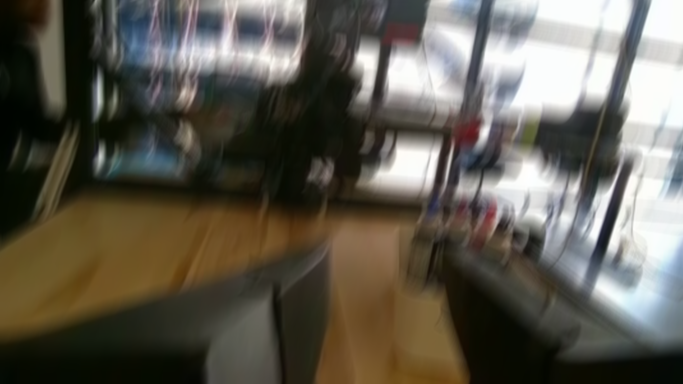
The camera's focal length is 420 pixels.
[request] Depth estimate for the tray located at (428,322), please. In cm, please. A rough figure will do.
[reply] Approximately 36 centimeters.
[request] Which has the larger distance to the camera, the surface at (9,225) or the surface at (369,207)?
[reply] The surface at (369,207).
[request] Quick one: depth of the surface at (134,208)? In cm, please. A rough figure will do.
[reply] Approximately 67 centimeters.
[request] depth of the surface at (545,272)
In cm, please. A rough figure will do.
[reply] Approximately 61 centimeters.
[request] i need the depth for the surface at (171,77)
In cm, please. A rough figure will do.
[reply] Approximately 275 centimeters.
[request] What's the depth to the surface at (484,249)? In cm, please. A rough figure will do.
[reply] Approximately 48 centimeters.
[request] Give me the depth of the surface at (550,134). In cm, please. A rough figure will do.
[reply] Approximately 260 centimeters.
